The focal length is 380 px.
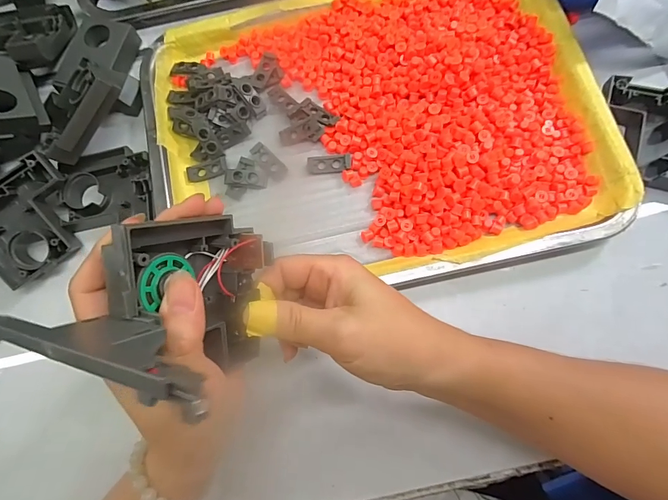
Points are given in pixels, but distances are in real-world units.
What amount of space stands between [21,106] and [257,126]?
0.600 feet

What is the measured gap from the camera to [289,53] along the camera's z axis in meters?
0.324

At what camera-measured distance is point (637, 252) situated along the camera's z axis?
0.990ft

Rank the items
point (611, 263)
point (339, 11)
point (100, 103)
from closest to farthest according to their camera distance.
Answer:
point (100, 103) → point (611, 263) → point (339, 11)

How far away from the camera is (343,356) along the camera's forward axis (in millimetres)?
192

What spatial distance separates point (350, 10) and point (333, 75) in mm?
62

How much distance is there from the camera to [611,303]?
291 millimetres

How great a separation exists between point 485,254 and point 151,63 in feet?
1.038

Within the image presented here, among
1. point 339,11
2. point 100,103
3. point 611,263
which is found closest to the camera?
point 100,103

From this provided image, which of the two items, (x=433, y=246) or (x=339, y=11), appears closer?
(x=433, y=246)

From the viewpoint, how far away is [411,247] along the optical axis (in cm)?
28.9

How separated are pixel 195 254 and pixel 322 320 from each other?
7.6cm

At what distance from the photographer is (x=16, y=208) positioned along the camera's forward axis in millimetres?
291

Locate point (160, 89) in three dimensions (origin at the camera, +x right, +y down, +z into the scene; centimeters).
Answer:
(-15.1, -14.0, 31.8)

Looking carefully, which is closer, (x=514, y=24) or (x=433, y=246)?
(x=433, y=246)

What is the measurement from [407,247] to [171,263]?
0.583 ft

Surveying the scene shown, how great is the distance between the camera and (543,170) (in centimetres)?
29.8

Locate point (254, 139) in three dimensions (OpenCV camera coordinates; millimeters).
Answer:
(-68, -94, 315)

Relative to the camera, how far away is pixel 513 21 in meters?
0.324

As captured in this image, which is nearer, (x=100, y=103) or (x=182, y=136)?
(x=100, y=103)

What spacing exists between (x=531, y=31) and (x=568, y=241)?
0.181 meters

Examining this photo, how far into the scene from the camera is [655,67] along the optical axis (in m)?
0.333

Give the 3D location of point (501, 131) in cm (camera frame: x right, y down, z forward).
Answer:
(12.5, -9.1, 29.8)
